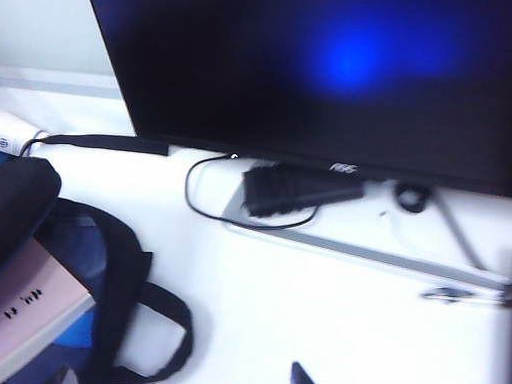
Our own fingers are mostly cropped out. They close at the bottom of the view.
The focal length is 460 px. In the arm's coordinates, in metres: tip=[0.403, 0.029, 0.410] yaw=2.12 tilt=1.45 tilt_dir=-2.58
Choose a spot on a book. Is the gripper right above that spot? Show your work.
Book: at (33, 300)
Where the gripper would land: below the image
Error right in the image: about -0.236 m
Error up in the image: about 0.251 m
Image right, in the arm's axes = (cos(yaw), sin(yaw)) = (cos(2.12), sin(2.12)) = (-0.522, 0.853)
Image up, in the arm's axes = (-sin(yaw), cos(yaw)) = (-0.853, -0.522)
Move = error right * image right + error up * image up = -0.236 * (-0.522, 0.853) + 0.251 * (-0.853, -0.522) = (-0.091, -0.332) m
Target = tip + move = (0.403, 0.029) + (-0.091, -0.332) = (0.312, -0.303) m
Length of the move = sqrt((-0.091)^2 + (-0.332)^2) = 0.344 m
Lined up (within 0.02 m)? 0.344 >= 0.02, so no
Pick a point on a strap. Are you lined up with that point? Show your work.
Strap: at (156, 297)
Where the gripper would land: below the image
Error right in the image: about -0.111 m
Error up in the image: about 0.258 m
Image right, in the arm's axes = (cos(yaw), sin(yaw)) = (cos(2.12), sin(2.12)) = (-0.522, 0.853)
Image up, in the arm's axes = (-sin(yaw), cos(yaw)) = (-0.853, -0.522)
Move = error right * image right + error up * image up = -0.111 * (-0.522, 0.853) + 0.258 * (-0.853, -0.522) = (-0.162, -0.229) m
Target = tip + move = (0.403, 0.029) + (-0.162, -0.229) = (0.241, -0.200) m
Length of the move = sqrt((-0.162)^2 + (-0.229)^2) = 0.281 m
Lined up (within 0.02 m)? 0.281 >= 0.02, so no
